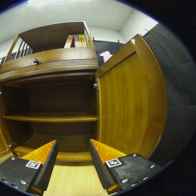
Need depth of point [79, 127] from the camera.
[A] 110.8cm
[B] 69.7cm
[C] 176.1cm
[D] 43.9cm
B
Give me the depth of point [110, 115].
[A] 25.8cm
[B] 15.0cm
A
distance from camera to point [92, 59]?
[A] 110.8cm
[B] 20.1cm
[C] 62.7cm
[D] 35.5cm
D
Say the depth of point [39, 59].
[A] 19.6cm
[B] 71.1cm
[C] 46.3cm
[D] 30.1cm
D
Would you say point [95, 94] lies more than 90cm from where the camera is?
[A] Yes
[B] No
B
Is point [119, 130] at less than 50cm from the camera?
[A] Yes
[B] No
A
